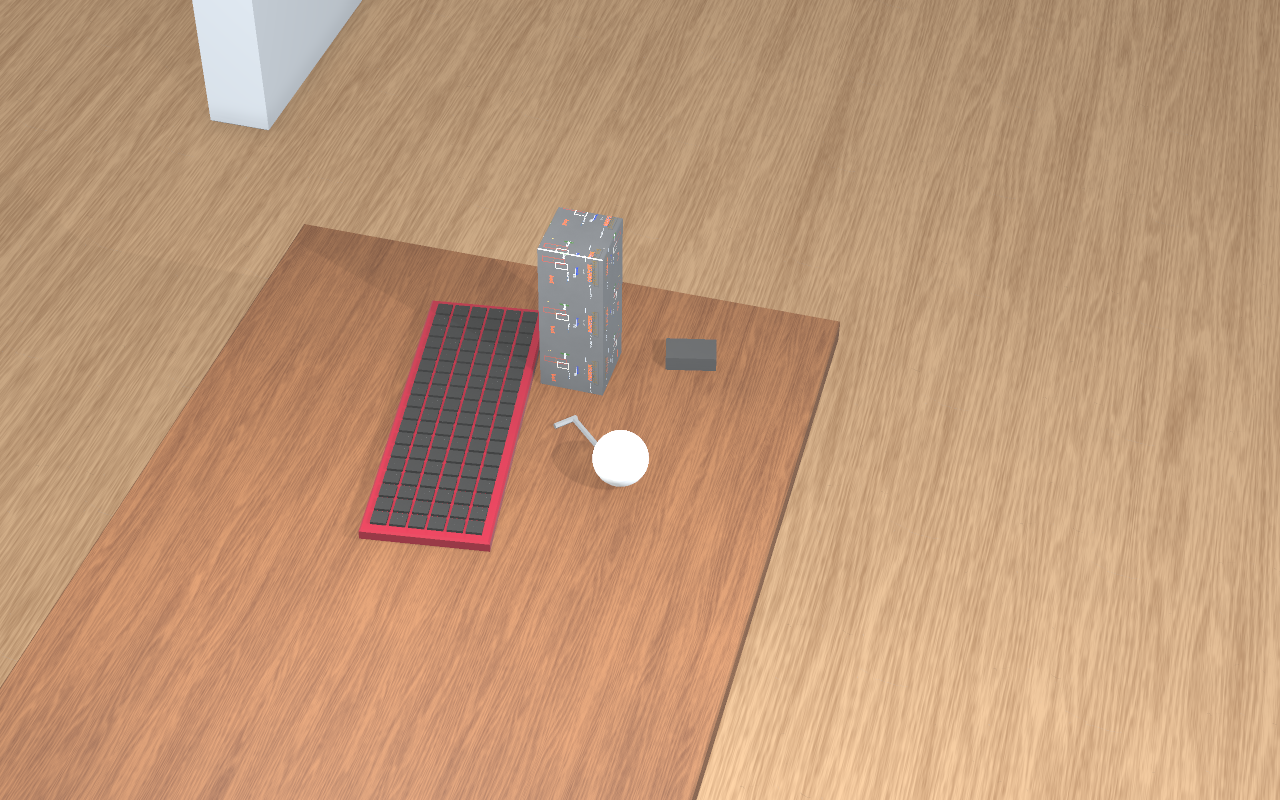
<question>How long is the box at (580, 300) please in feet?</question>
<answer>0.6</answer>
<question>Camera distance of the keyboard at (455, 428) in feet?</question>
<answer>6.8</answer>
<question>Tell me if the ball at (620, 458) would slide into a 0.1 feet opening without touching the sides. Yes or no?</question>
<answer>No.</answer>
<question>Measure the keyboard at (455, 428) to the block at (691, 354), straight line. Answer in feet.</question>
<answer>0.9</answer>
